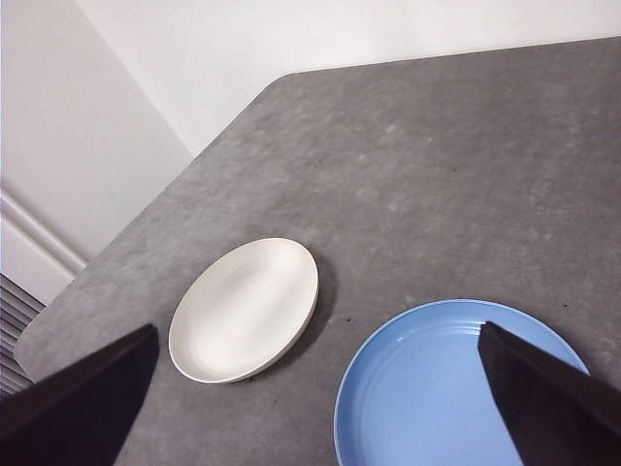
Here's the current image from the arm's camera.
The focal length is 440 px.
The along-axis distance from the fingertips to the white plate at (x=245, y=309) works out to 366 millimetres.
Relative to the gripper, the white plate is on the left.
